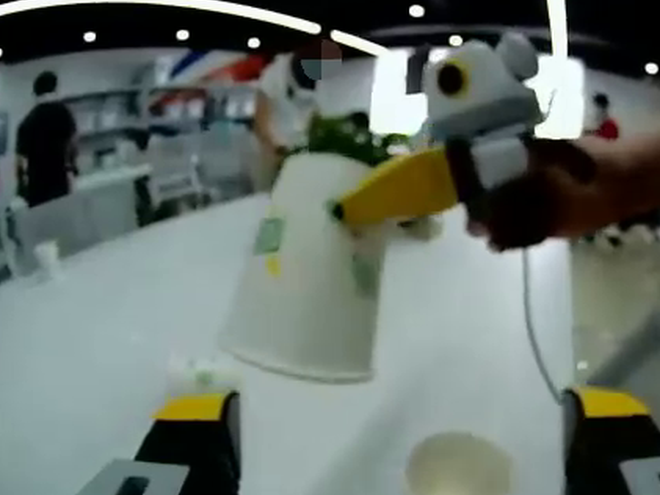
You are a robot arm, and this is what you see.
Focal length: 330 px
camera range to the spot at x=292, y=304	113 mm.
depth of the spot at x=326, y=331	115 mm.
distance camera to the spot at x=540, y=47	3701 mm.
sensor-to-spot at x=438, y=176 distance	126 mm.
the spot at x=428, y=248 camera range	810 mm.
